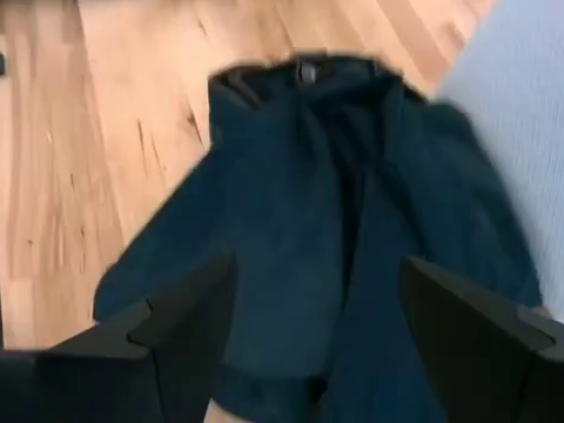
Along the viewing direction, how far away is point (468, 336)?
2.8 in

Say which is nearer to the lens: point (188, 38) or point (347, 213).
Point (347, 213)

Using depth, how far is point (427, 233) from point (347, 213)?
2.3 in

For this image, determine the depth of point (169, 275).
11.0 in

Quick check: how far is point (468, 336) from point (165, 307)?
2.3 in

hey which is further back, point (165, 307) or point (427, 233)
Point (427, 233)

